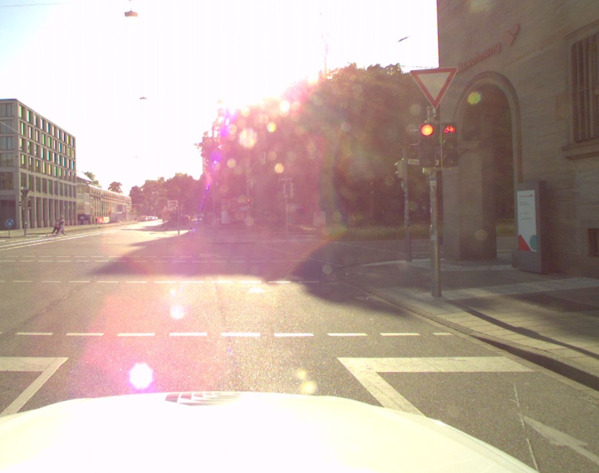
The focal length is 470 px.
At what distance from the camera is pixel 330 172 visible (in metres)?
43.6

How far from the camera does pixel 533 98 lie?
11.7 m

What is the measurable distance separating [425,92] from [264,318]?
16.9 feet

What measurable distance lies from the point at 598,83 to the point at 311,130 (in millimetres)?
41734

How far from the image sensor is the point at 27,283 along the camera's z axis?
1003 cm

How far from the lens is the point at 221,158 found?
48553 mm

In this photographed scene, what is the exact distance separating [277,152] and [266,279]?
33386mm

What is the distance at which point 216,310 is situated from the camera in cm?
770

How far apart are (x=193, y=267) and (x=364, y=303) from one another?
6918 millimetres

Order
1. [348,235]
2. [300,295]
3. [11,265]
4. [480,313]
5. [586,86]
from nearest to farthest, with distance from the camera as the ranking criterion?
[480,313] < [300,295] < [586,86] < [11,265] < [348,235]

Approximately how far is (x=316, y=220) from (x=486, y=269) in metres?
36.2

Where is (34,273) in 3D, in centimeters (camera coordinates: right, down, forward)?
(-736, 105, 1172)

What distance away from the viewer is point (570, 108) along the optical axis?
10667 mm

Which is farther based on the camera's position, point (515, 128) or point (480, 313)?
point (515, 128)

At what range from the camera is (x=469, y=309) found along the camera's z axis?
320 inches

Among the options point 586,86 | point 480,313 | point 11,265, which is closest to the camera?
point 480,313

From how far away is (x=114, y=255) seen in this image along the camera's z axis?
17.6 m

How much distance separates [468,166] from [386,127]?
31.5 meters

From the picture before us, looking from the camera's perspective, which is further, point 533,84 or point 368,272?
point 368,272

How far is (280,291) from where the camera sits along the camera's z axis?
9912 mm

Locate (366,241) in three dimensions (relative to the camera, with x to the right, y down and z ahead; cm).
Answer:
(296, 21, 2472)

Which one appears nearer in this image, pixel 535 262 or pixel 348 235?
pixel 535 262

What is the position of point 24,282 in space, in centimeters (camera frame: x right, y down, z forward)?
(-667, 112, 1020)
